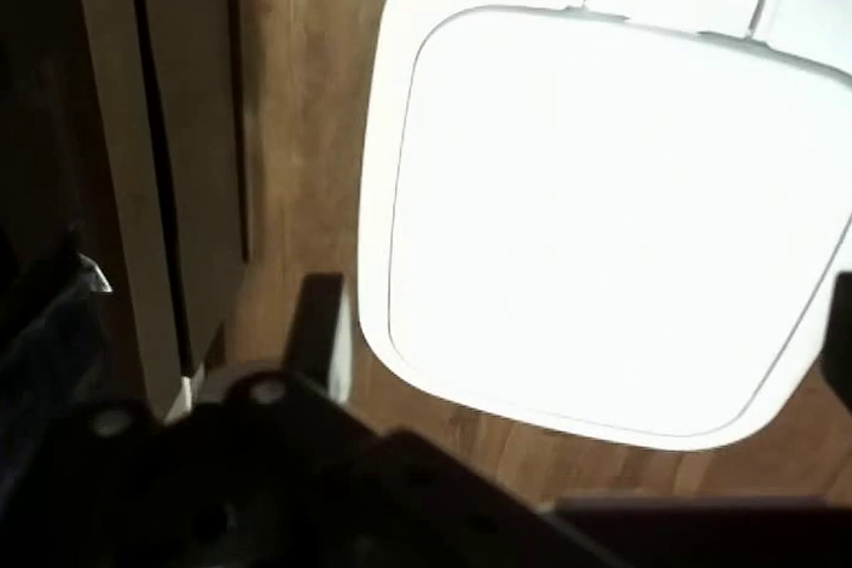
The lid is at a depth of 51.0 centimetres.
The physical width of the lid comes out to 26.6 centimetres.
